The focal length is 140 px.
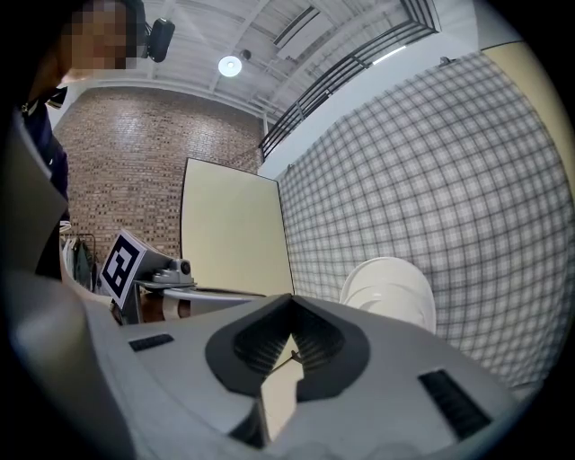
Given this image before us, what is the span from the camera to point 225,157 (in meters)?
2.711

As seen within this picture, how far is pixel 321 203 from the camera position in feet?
2.928

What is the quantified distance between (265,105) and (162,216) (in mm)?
4274

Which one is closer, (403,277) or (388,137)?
(403,277)

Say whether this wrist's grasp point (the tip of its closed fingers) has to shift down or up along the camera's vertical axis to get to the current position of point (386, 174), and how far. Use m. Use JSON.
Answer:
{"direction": "up", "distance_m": 0.305}

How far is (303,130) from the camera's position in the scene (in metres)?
1.947

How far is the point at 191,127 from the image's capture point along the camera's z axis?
2.271 metres

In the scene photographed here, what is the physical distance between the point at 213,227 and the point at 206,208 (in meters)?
0.149

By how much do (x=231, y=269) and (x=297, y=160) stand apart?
3.368 feet

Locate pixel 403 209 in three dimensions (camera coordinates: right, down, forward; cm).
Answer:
(50.4, -8.0, 48.4)

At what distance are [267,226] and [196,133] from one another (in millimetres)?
3053

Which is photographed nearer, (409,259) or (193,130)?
(409,259)

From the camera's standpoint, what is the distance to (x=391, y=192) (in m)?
0.523

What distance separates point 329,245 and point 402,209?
0.468 m

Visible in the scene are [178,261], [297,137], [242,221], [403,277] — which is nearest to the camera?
[178,261]

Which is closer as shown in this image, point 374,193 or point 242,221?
point 374,193

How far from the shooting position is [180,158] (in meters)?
2.050

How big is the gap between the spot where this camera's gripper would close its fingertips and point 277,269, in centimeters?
111.6

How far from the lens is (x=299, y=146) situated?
2.023m

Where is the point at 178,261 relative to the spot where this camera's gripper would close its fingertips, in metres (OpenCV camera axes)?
(-0.136, -0.009, 0.039)

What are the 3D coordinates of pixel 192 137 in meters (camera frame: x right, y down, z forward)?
(-2.085, -1.969, 2.263)

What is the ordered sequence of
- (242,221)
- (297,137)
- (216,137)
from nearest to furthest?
(242,221) < (297,137) < (216,137)

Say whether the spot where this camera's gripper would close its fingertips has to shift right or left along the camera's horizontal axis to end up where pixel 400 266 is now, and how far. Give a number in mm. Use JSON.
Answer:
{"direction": "right", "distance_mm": 372}

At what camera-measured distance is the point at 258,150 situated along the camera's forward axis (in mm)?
3352

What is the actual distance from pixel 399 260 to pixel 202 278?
3.464 feet

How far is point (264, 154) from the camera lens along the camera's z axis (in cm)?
334.5

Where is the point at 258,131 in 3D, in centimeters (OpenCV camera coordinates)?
(-89.9, -288.9, 350.2)
